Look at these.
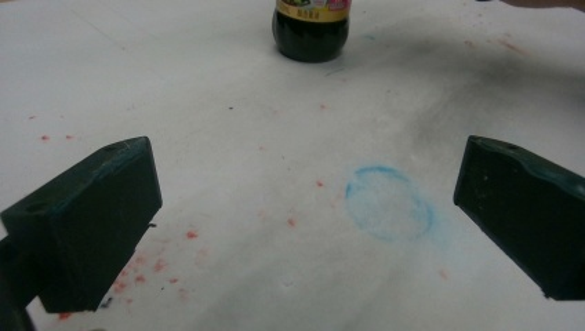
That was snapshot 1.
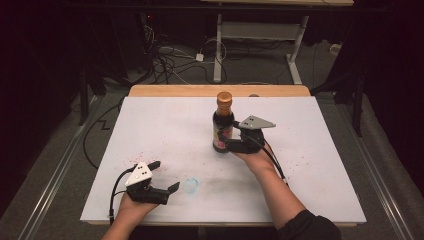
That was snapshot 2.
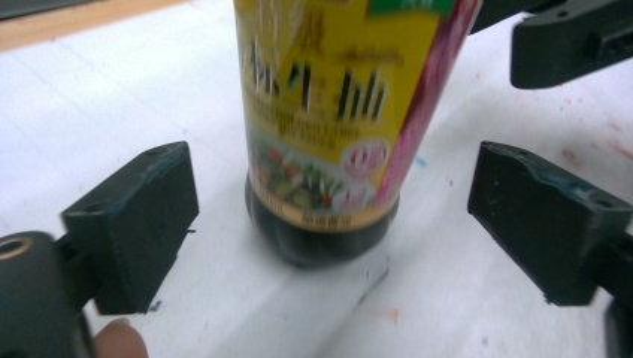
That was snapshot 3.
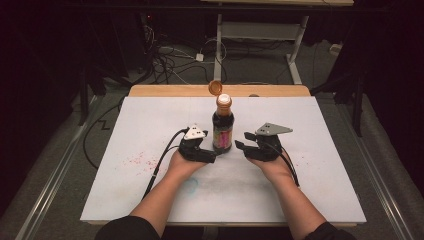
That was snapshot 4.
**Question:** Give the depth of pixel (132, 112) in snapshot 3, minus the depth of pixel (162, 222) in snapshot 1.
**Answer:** 78 mm

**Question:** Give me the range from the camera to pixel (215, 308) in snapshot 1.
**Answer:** 146 mm

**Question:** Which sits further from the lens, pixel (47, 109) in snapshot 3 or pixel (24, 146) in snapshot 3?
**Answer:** Pixel (47, 109) in snapshot 3

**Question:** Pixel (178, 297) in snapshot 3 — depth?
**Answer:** 149 mm

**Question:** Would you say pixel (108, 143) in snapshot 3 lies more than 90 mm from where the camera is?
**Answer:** Yep

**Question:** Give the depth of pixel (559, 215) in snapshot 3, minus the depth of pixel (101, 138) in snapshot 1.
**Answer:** -133 mm

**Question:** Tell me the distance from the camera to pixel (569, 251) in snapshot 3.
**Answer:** 66 mm

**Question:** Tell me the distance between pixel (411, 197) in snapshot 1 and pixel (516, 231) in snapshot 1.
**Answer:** 138 mm

